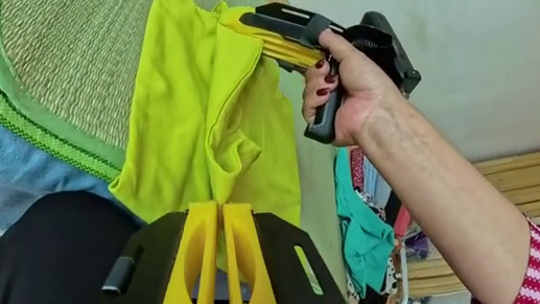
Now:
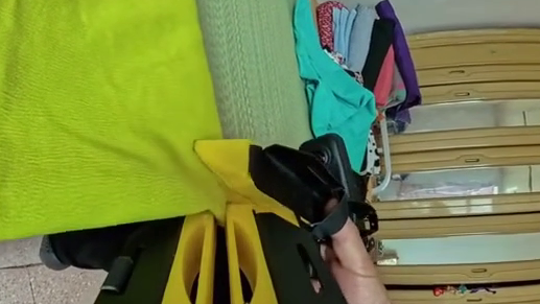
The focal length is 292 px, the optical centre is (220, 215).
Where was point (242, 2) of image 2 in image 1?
[307, 165]
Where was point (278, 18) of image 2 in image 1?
[325, 171]
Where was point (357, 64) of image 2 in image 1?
[381, 202]
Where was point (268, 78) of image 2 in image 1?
[319, 219]
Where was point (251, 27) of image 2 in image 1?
[310, 183]
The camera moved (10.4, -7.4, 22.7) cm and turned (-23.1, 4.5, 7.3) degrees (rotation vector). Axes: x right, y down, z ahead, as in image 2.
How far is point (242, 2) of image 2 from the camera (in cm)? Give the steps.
Same point in image 1: (307, 165)
Lens distortion: too large to triangulate
Depth ~ 45.8 cm
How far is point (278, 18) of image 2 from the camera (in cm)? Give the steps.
Same point in image 1: (325, 171)
Lens distortion: too large to triangulate
Depth ~ 64.8 cm
